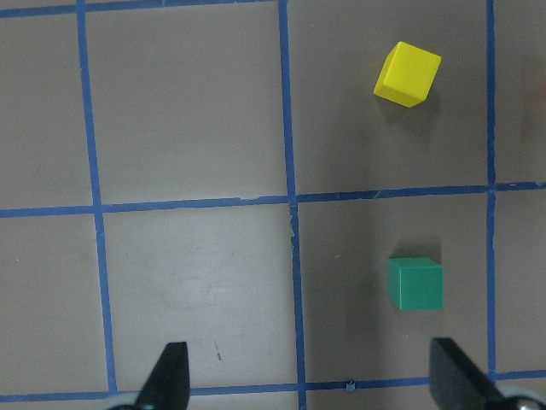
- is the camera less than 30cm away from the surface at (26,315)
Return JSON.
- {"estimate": false}
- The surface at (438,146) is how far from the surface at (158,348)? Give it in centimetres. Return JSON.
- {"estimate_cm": 42.1}
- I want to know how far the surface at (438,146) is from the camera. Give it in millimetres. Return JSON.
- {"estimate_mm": 471}
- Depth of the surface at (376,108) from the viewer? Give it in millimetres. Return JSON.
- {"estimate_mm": 466}
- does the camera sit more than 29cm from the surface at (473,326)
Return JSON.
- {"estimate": true}
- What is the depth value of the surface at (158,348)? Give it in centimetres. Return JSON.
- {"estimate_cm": 49.8}
